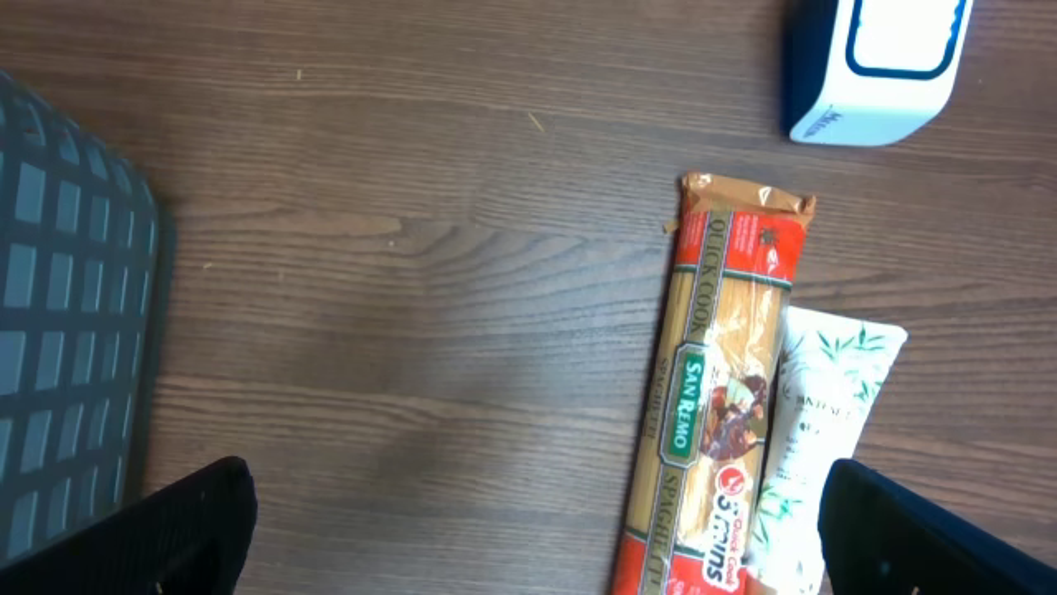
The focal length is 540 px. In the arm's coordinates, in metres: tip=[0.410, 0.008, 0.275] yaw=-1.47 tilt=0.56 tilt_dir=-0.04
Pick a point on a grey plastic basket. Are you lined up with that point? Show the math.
Grey plastic basket: at (83, 232)
Spot straight below the gripper: (493, 388)
Error right in the picture ~ -0.215 m
Error up in the picture ~ 0.083 m
Picture right, in the arm's axes = (cos(yaw), sin(yaw)) = (cos(-1.47), sin(-1.47)) = (0.101, -0.995)
Picture up, in the arm's axes = (-sin(yaw), cos(yaw)) = (0.995, 0.101)
Move = error right * picture right + error up * picture up = -0.215 * (0.101, -0.995) + 0.083 * (0.995, 0.101) = (0.061, 0.222) m
Target = tip + move = (0.410, 0.008) + (0.061, 0.222) = (0.471, 0.230) m
Distance to move = sqrt(0.061**2 + 0.222**2) = 0.230 m
Lined up (within 0.02 m)? 0.230 >= 0.02, so no
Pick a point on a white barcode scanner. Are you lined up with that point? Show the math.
White barcode scanner: at (871, 58)
Spot straight below the gripper: (493, 388)
Error right in the picture ~ 0.239 m
Error up in the picture ~ 0.218 m
Picture right, in the arm's axes = (cos(yaw), sin(yaw)) = (cos(-1.47), sin(-1.47)) = (0.101, -0.995)
Picture up, in the arm's axes = (-sin(yaw), cos(yaw)) = (0.995, 0.101)
Move = error right * picture right + error up * picture up = 0.239 * (0.101, -0.995) + 0.218 * (0.995, 0.101) = (0.241, -0.216) m
Target = tip + move = (0.410, 0.008) + (0.241, -0.216) = (0.651, -0.208) m
Distance to move = sqrt(0.241**2 + (-0.216)**2) = 0.324 m
Lined up (within 0.02 m)? 0.324 >= 0.02, so no
